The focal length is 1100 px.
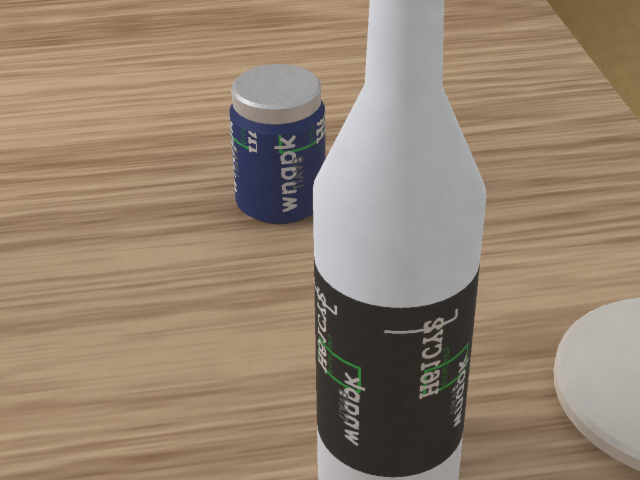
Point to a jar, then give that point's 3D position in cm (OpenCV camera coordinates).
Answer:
(276, 141), at (-2.9, -6.5, 72.6)

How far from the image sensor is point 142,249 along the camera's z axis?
2.473 feet

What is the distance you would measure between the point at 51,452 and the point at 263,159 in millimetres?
242

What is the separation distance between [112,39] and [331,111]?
0.240m

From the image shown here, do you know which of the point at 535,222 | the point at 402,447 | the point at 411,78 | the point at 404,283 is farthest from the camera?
the point at 535,222

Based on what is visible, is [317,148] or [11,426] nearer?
[11,426]

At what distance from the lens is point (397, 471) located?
537 mm

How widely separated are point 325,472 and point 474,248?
0.533ft

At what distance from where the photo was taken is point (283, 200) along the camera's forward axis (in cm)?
75.6

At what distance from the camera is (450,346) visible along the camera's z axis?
0.498m

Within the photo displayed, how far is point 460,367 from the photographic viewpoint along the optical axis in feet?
1.691

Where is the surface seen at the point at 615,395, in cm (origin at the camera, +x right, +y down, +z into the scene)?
(16.7, 8.8, 61.9)

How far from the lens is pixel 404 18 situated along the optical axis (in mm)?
417

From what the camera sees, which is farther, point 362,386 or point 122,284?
point 122,284

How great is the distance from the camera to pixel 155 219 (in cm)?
78.2

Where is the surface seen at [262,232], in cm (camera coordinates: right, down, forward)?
(-4.0, -0.5, 76.8)

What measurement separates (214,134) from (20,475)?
35.8 cm

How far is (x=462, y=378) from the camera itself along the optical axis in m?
0.523
